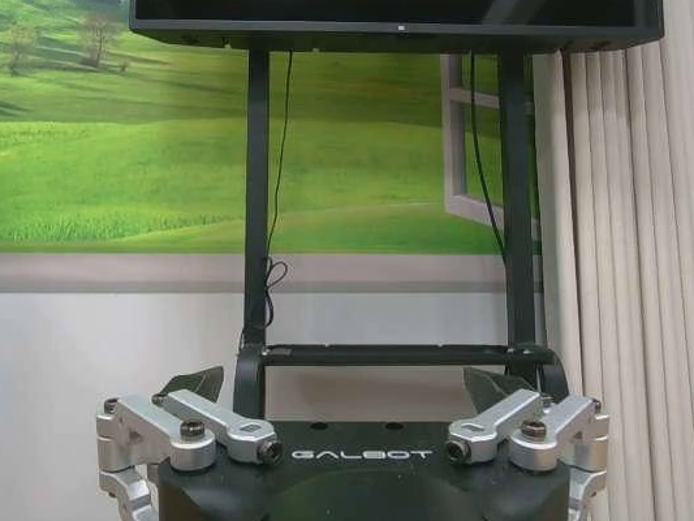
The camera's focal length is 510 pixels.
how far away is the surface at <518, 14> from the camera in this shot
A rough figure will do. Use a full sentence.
The estimated depth of the surface at <518, 14> from the camera is 93 centimeters.

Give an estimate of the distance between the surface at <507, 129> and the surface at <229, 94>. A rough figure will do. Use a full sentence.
The actual distance between the surface at <507, 129> and the surface at <229, 94> is close to 60 centimeters.

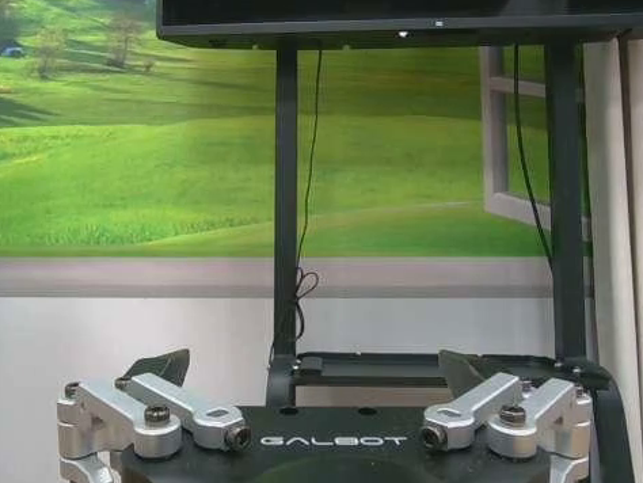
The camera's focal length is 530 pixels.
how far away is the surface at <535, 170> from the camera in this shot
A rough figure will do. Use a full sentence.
The estimated depth of the surface at <535, 170> from the camera is 114 centimeters.

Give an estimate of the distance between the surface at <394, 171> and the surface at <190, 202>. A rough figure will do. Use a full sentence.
The actual distance between the surface at <394, 171> and the surface at <190, 202> is close to 43 centimeters.

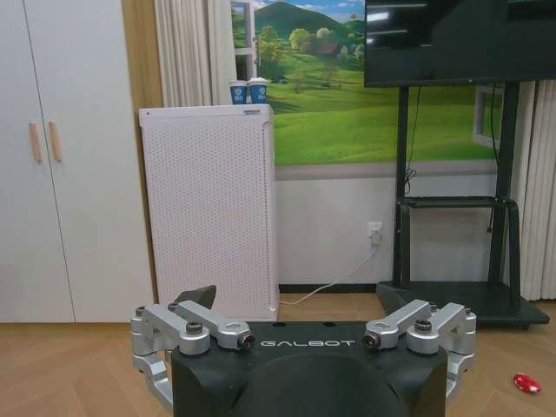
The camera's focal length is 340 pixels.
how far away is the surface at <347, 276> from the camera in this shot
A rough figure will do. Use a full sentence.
The estimated depth of the surface at <347, 276> from the camera is 206 centimeters.

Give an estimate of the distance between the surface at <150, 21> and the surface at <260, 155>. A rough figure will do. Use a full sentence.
The actual distance between the surface at <150, 21> and the surface at <260, 155> is close to 88 centimeters.

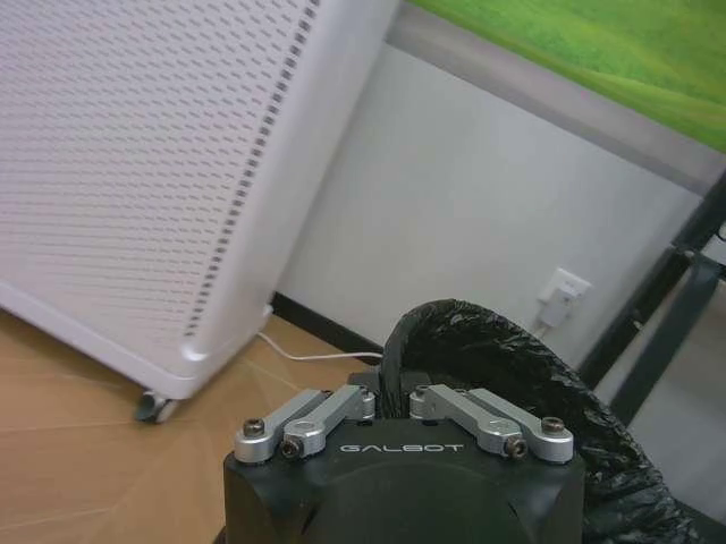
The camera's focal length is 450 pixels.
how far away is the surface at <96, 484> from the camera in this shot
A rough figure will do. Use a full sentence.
The estimated depth of the surface at <96, 484> from the camera is 57 centimeters.

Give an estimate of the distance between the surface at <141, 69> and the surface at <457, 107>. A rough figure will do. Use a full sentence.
The actual distance between the surface at <141, 69> and the surface at <457, 107> is close to 62 centimeters.

